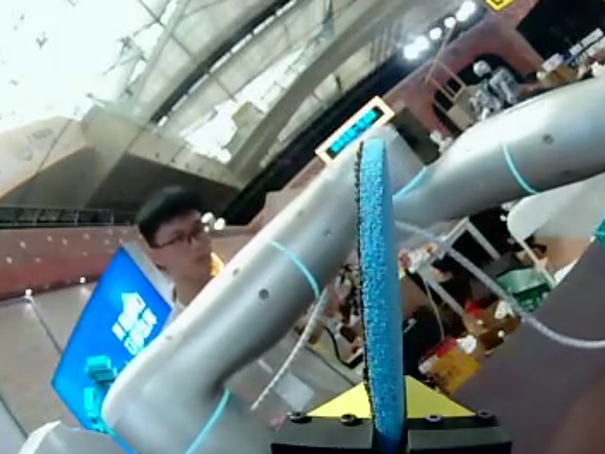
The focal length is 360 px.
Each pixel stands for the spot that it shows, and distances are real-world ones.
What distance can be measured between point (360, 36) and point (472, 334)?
605.9cm

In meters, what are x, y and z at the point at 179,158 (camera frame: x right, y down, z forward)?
(-2.392, -1.287, 6.532)

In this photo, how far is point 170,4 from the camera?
4468mm

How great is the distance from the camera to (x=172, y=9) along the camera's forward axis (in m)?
4.587

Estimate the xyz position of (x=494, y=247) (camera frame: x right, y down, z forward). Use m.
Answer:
(1.419, 0.146, 2.416)

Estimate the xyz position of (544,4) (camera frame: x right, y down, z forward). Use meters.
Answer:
(3.845, -4.048, 4.345)

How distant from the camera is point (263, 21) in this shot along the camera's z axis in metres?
5.850

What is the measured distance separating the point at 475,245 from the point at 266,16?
18.194ft

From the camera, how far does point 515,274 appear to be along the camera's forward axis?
6.109 feet

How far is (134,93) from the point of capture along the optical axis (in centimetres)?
526.4

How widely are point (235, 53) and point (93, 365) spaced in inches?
235.36

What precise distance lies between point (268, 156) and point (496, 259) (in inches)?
242.46

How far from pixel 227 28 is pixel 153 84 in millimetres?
1556

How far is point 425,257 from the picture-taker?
2.472 metres

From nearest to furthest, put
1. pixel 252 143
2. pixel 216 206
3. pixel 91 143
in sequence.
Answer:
pixel 91 143 → pixel 252 143 → pixel 216 206

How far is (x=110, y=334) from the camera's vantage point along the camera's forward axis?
1.314 metres

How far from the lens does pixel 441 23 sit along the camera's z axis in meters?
5.809

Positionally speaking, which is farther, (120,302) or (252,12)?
(252,12)

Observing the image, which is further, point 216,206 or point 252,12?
point 216,206

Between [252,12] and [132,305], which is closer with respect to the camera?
[132,305]

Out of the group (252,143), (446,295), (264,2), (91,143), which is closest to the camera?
(446,295)

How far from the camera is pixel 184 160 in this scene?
6642 mm

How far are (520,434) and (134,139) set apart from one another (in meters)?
6.347
